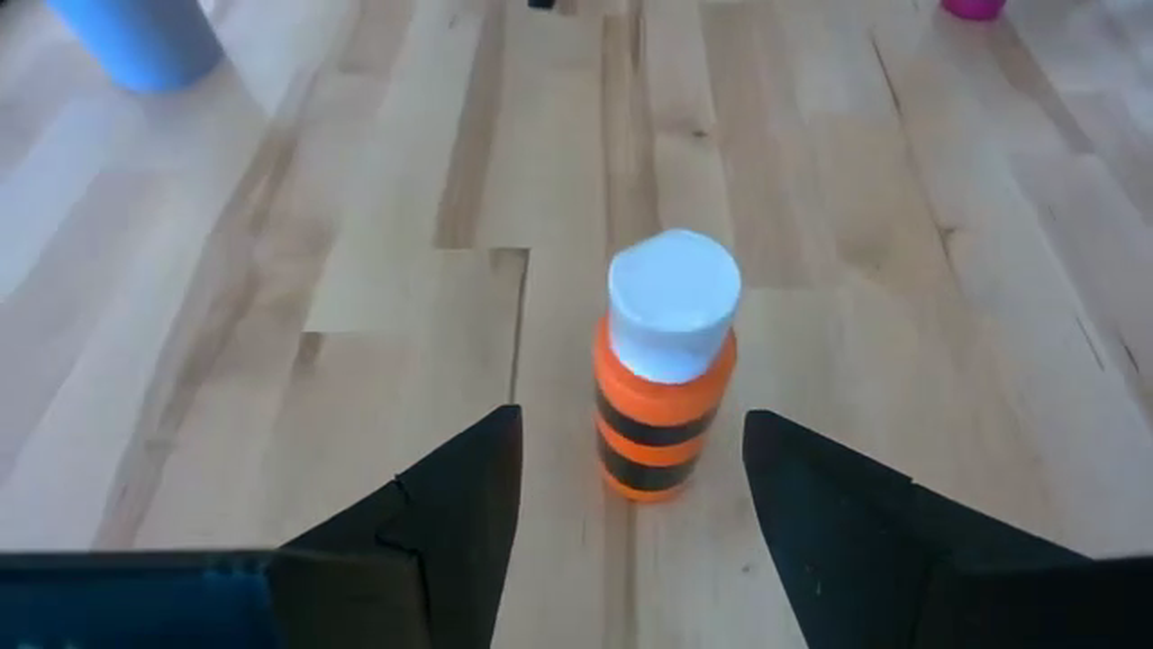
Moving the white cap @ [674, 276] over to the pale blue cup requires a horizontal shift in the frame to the left.
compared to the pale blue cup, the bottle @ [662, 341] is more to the right in this shot.
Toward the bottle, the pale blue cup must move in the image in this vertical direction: down.
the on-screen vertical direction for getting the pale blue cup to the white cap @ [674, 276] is down
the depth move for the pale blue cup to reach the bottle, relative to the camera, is closer
